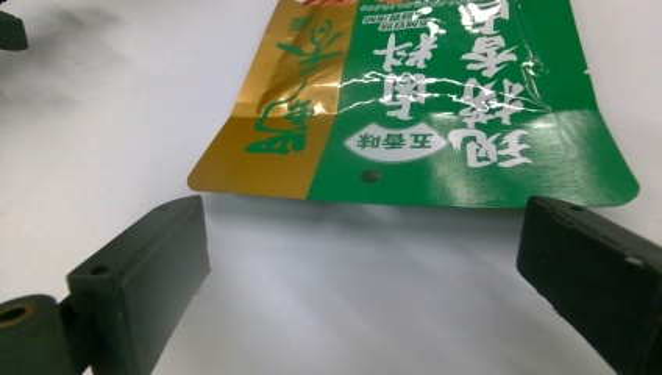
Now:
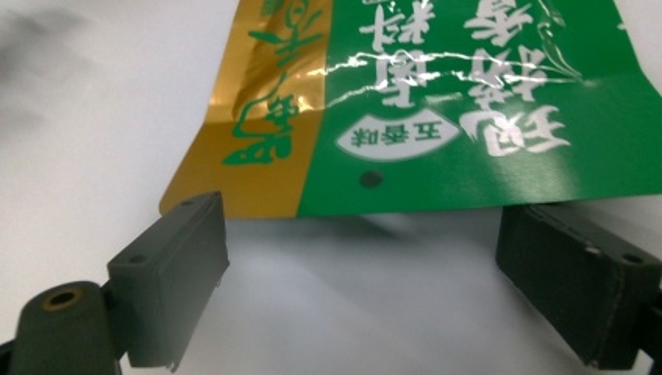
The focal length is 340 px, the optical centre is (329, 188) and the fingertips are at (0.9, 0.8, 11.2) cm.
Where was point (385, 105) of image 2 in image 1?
[388, 116]
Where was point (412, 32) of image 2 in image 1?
[418, 58]
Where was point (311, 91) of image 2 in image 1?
[327, 98]
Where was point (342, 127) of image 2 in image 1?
[350, 131]
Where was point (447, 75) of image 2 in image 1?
[443, 97]
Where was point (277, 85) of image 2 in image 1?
[298, 90]
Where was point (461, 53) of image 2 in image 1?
[456, 80]
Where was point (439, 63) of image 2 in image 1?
[437, 86]
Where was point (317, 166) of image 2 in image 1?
[326, 160]
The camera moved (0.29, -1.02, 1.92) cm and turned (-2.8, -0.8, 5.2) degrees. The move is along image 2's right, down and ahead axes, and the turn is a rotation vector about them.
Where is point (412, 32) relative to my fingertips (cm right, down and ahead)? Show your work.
Match in image 1: (418, 58)
Lens distortion: small
With the camera's turn undone = (418, 58) rotated by (2.8, 0.8, -5.2) degrees = (412, 30)
Shift in y = 30 − 32 = -2 px, too small to triangulate
Depth by eye ≈ 13.2 cm
Right of the camera = (x − centre x) × depth / focal length = (412 − 329) × 13.2 / 340 = 3.2 cm
Down from the camera = (y − centre y) × depth / focal length = (32 − 188) × 13.2 / 340 = -6.1 cm
Offset = (right, down, depth) − fingertips = (3.2, -6.1, 13.2) − (0.9, 0.8, 11.2) = (2.3, -6.9, 2.0) cm
Between the fingers? no
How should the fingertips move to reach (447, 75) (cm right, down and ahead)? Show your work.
Match in image 1: (443, 97)
Lens distortion: small
With the camera's turn undone = (443, 97) rotated by (2.8, 0.8, -5.2) degrees = (440, 68)
Shift in x = 440 − 447 = -7 px, too small to triangulate
Depth by eye ≈ 10.7 cm
Right of the camera = (x − centre x) × depth / focal length = (447 − 329) × 10.7 / 340 = 3.7 cm
Down from the camera = (y − centre y) × depth / focal length = (75 − 188) × 10.7 / 340 = -3.6 cm
Offset = (right, down, depth) − fingertips = (3.7, -3.6, 10.7) − (0.9, 0.8, 11.2) = (2.8, -4.4, -0.5) cm
Between the fingers? no
